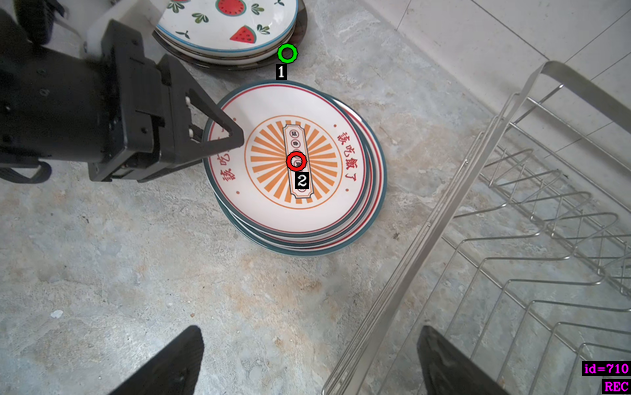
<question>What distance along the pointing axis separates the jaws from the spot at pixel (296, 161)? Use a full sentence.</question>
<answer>The gripper's remaining advance to be level with the spot at pixel (296, 161) is 0.192 m.</answer>
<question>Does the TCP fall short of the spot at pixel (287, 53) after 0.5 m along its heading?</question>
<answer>no</answer>
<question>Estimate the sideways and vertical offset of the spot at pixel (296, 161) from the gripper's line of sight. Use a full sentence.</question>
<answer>Along its own axes, the gripper should go toward the spot at pixel (296, 161) by 0.005 m left and 0.022 m up.</answer>
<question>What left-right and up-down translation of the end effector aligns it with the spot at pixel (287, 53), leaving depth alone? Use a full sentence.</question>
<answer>Pointing the fingers straight at the spot at pixel (287, 53) calls for a shift of 0.019 m left and 0.134 m up.</answer>
